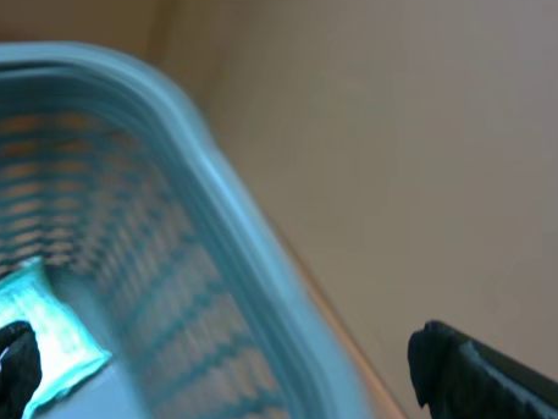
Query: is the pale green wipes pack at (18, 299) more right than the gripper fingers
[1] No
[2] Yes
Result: 1
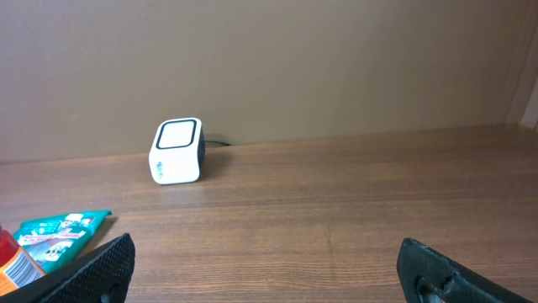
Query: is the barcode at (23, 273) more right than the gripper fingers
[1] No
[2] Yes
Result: 1
